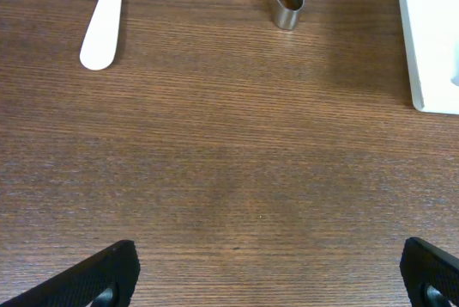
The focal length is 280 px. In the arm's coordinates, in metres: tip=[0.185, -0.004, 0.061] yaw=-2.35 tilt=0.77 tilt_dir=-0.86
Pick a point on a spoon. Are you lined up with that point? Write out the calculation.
Spoon: at (98, 48)
Going straight down, the gripper lands at: (259, 250)
Offset right in the image ≈ -0.117 m
Offset up in the image ≈ 0.131 m
Image right, in the arm's axes = (cos(yaw), sin(yaw)) = (cos(-2.35), sin(-2.35)) = (-0.703, -0.711)
Image up, in the arm's axes = (-sin(yaw), cos(yaw)) = (0.711, -0.703)
Move = offset right × image right + offset up × image up = -0.117 × (-0.703, -0.711) + 0.131 × (0.711, -0.703) = (0.175, -0.009) m
Target = tip + move = (0.185, -0.004) + (0.175, -0.009) = (0.360, -0.013) m
Length of the move = √(0.175² + (-0.009)²) = 0.175 m
Lined up (within 0.02 m)? 0.175 ≥ 0.02, so no
